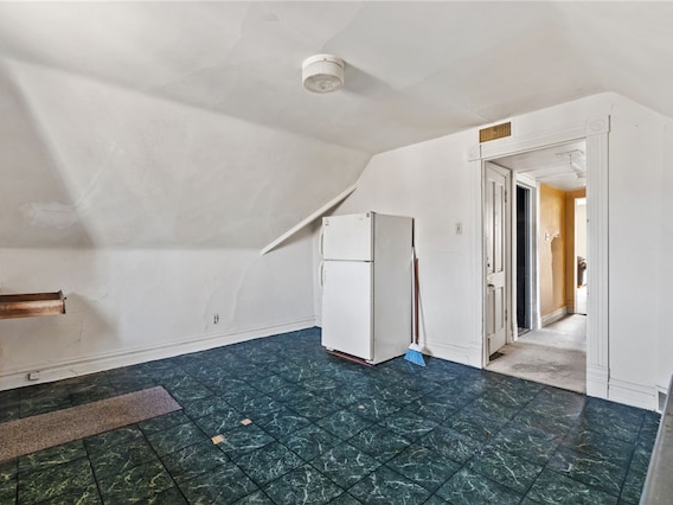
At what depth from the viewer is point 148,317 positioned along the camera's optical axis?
12.6 ft

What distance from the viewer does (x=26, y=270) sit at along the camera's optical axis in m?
3.14

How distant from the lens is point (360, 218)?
3804 mm

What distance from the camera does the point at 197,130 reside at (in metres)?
3.05

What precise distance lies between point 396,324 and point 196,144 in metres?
2.66

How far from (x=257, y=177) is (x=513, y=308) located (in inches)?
140

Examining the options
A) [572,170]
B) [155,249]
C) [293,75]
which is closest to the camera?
[293,75]

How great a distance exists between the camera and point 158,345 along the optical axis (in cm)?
389

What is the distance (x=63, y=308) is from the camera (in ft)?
9.12

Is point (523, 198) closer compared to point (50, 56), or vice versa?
point (50, 56)

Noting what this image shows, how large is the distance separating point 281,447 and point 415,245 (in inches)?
103

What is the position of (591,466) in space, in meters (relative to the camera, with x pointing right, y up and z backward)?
(1.41, -1.19, -2.07)

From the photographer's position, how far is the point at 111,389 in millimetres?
3056

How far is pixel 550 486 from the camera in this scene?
1893mm

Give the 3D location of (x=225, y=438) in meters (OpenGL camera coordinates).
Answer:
(-0.71, -1.19, -2.31)

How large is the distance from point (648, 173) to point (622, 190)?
179mm

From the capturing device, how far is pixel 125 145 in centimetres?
283

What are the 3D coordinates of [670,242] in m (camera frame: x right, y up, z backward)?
(2.34, 0.07, -2.64)

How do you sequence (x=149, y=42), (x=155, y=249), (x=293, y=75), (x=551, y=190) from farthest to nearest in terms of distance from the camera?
(x=551, y=190) → (x=155, y=249) → (x=293, y=75) → (x=149, y=42)

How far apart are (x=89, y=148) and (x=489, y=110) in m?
3.26

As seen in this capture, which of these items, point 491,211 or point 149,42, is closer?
point 149,42

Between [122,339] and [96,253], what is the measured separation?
3.01ft
